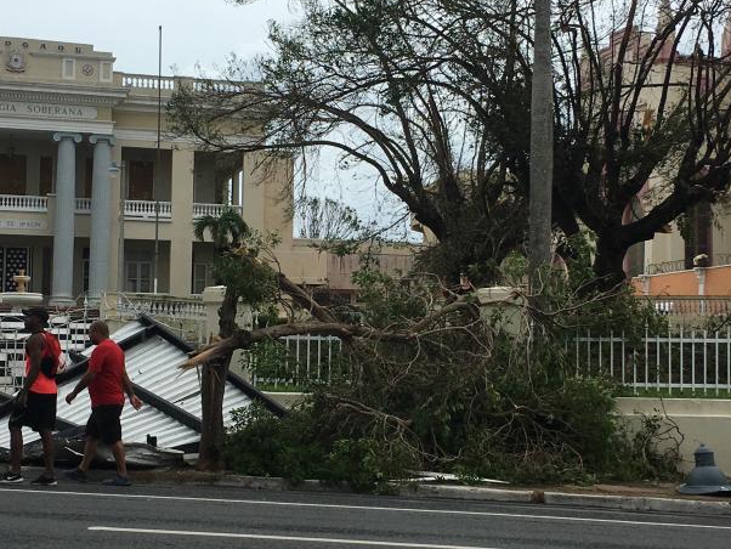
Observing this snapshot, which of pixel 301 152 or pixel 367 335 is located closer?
pixel 367 335

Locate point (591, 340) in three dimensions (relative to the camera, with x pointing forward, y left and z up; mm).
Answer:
(14092, -2859, -834)

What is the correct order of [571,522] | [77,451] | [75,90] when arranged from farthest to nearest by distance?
1. [75,90]
2. [77,451]
3. [571,522]

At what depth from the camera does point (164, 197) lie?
4988cm

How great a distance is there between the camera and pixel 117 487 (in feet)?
37.5

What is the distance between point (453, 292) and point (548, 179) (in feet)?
6.41

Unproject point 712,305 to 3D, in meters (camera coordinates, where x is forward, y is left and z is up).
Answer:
(16.77, -5.20, -0.46)

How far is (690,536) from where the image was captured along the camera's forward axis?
967 centimetres

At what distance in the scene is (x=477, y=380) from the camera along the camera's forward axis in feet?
43.0

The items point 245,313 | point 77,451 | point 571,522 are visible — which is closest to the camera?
point 571,522

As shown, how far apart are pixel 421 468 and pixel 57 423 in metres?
4.33

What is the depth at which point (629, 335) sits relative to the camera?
14.1m

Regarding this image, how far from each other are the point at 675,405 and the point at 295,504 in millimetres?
5505

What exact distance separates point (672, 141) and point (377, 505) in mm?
10905

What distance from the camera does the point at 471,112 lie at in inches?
837

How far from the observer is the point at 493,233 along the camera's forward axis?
69.5 ft

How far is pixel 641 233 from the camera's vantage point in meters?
20.1

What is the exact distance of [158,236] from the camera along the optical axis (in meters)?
47.6

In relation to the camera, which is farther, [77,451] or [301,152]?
[301,152]

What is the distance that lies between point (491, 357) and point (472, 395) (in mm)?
512

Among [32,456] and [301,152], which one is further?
[301,152]

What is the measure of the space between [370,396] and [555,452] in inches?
87.8

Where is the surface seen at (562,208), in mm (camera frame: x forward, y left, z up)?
(20337, -3609, 1215)
